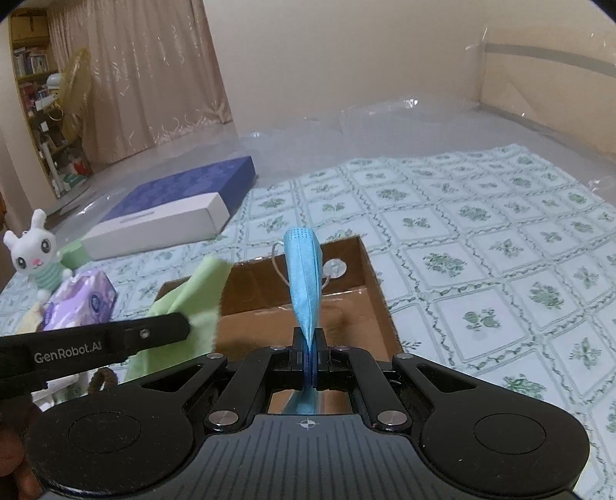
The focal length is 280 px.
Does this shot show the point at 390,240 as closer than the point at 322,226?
Yes

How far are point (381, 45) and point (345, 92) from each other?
0.939 ft

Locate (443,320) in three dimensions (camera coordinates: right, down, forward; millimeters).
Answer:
(130, 52, 249)

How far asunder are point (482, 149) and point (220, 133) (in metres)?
1.226

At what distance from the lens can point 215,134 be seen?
1369 millimetres

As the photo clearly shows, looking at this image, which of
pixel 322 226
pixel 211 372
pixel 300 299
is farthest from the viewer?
pixel 322 226

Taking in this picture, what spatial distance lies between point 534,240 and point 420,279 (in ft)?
0.648

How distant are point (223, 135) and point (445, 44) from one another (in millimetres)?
1160

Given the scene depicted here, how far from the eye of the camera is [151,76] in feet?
4.745

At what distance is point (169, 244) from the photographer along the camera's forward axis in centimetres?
46.6

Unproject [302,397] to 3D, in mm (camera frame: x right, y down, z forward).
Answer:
(-2, 52, 107)

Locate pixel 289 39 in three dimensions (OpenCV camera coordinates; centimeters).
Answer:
(-7.2, -92.6, 91.4)

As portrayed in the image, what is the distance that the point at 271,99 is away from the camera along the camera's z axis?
1.071m

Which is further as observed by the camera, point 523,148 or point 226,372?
point 523,148

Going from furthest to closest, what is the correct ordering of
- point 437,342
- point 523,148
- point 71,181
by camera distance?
point 71,181, point 523,148, point 437,342

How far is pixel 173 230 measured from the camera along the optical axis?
451 mm

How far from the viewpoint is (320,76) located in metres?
1.026

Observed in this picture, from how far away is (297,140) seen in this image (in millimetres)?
833

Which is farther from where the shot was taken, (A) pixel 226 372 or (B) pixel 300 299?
(B) pixel 300 299

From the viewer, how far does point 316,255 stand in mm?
164

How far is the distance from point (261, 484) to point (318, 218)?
40.3 centimetres

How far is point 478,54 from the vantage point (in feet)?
3.031

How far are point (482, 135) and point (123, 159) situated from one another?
2.223m
